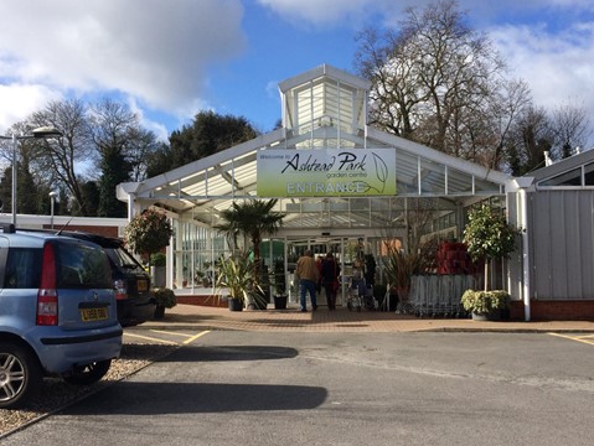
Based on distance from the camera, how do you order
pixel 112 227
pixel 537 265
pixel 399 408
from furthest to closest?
pixel 112 227 > pixel 537 265 > pixel 399 408

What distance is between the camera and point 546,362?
30.5ft

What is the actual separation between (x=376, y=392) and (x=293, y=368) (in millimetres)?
1822

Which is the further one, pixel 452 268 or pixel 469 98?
pixel 469 98

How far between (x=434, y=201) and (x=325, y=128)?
5.83m

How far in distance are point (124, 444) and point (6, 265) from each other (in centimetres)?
241

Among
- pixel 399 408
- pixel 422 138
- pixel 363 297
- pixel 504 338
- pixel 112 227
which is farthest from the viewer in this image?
pixel 112 227

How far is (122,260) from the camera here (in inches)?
418

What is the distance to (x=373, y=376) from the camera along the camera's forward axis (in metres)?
8.21

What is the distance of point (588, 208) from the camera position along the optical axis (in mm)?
15127

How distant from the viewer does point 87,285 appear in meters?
6.88

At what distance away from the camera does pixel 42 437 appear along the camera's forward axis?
548cm

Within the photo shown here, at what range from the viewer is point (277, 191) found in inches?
611

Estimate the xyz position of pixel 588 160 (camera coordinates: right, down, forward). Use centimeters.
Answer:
(710, -153, 1514)

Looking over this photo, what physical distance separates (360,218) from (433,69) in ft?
51.0

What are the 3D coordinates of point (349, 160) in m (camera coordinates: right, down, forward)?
(1.28, -1.54, 15.43)

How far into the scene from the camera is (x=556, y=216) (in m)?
15.1

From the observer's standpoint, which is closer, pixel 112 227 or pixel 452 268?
pixel 452 268

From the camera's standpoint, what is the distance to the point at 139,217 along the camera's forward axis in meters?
15.2

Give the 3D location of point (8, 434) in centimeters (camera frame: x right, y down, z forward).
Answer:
(-252, 184, 552)

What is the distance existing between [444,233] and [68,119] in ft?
131

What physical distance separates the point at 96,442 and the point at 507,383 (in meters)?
4.98

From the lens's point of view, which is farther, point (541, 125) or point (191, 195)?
point (541, 125)
